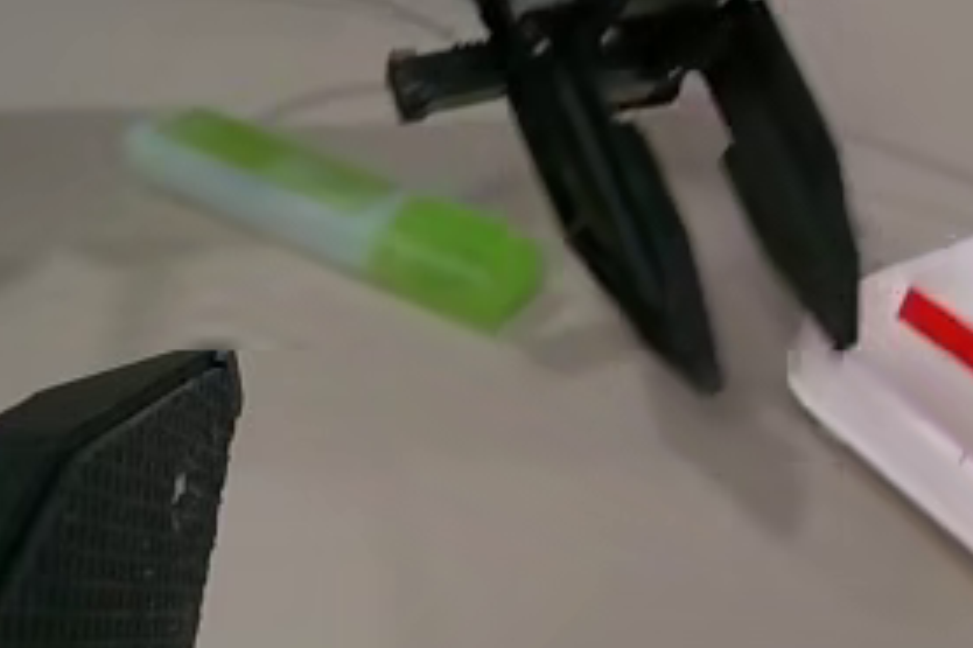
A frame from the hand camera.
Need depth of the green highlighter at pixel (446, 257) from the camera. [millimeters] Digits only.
316

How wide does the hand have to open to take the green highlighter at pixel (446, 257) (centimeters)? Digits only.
2.3

